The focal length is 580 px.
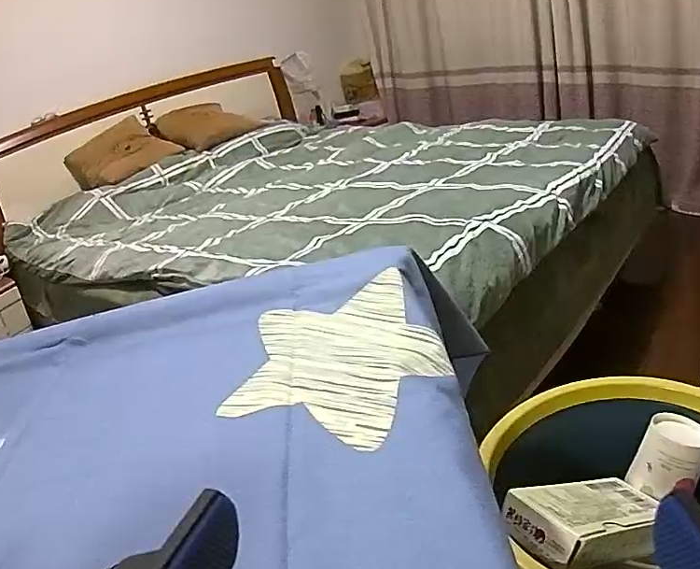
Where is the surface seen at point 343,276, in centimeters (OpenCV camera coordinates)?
(-0.7, -0.9, 58.3)

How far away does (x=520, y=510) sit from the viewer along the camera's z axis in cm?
34.8

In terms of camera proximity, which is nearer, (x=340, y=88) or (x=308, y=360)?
(x=308, y=360)

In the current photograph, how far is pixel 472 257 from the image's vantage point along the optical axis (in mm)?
1051

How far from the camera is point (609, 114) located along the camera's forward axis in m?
2.745

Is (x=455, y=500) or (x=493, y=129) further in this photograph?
(x=493, y=129)

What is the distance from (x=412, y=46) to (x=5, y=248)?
2567 mm

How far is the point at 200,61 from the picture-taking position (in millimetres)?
2955

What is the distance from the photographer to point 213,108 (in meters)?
2.882

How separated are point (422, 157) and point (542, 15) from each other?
1.554 metres

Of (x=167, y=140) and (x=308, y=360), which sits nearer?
(x=308, y=360)

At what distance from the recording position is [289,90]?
3419mm

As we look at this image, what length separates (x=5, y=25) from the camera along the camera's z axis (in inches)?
83.62

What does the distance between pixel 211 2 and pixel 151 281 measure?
7.311ft

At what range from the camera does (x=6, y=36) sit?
2.143 meters

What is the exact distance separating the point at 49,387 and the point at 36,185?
217.9 cm

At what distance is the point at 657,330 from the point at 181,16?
9.139 feet

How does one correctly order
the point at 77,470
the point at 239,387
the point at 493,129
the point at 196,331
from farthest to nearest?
the point at 493,129 > the point at 196,331 > the point at 239,387 > the point at 77,470

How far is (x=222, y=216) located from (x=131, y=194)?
691 millimetres

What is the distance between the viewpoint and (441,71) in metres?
3.320

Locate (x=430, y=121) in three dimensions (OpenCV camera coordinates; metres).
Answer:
(0.479, -1.023, 3.478)

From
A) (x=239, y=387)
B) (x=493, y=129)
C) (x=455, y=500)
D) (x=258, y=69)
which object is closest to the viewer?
(x=455, y=500)

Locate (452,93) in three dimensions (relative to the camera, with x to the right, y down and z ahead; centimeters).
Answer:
(58.8, -117.1, 333.3)
